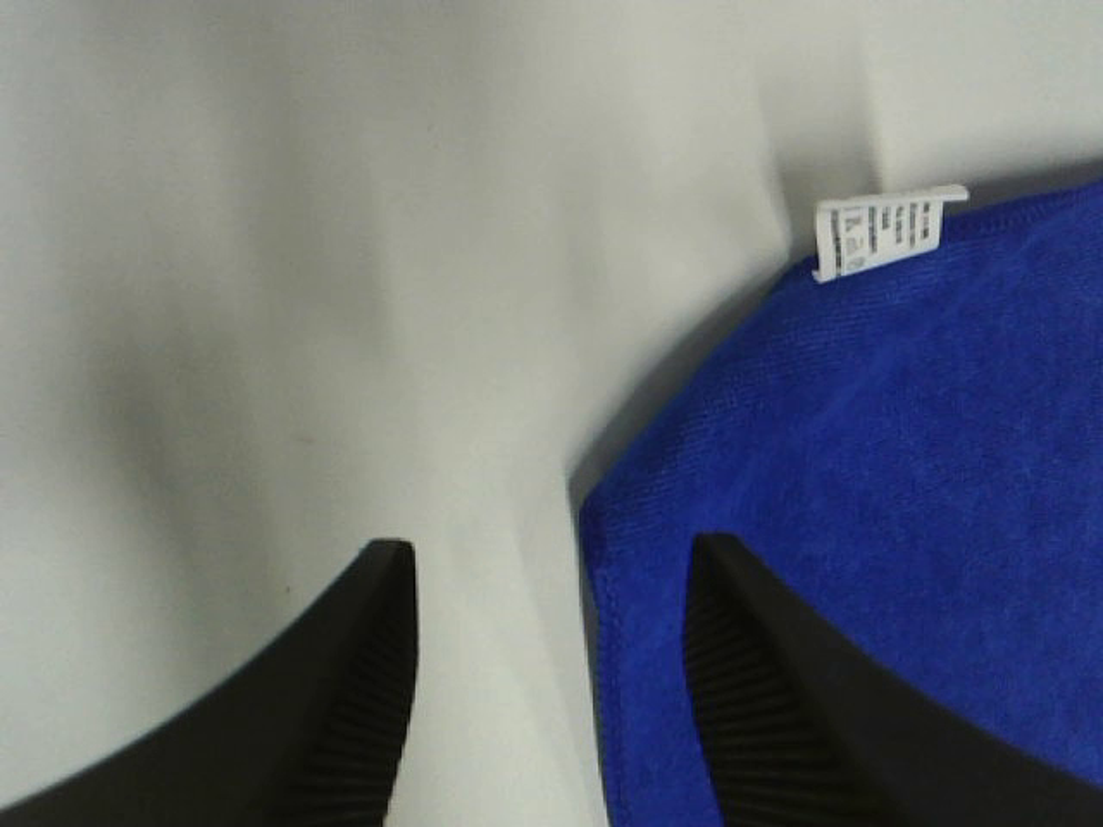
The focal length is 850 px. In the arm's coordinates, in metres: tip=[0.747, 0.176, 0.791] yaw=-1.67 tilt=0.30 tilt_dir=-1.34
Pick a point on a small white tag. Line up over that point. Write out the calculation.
Small white tag: pixel (867, 231)
Going straight down, the gripper lands at: (459, 447)
Error right in the image ≈ 0.078 m
Error up in the image ≈ 0.046 m
Image right, in the arm's axes = (cos(yaw), sin(yaw)) = (cos(-1.67), sin(-1.67)) = (-0.099, -0.995)
Image up, in the arm's axes = (-sin(yaw), cos(yaw)) = (0.995, -0.099)
Move = error right × image right + error up × image up = 0.078 × (-0.099, -0.995) + 0.046 × (0.995, -0.099) = (0.038, -0.082) m
New position = tip + move = (0.747, 0.176) + (0.038, -0.082) = (0.785, 0.094) m
Length of the move = √(0.038² + (-0.082)²) = 0.090 m
Already lined up (within 0.02 m)? 0.090 ≥ 0.02, so no
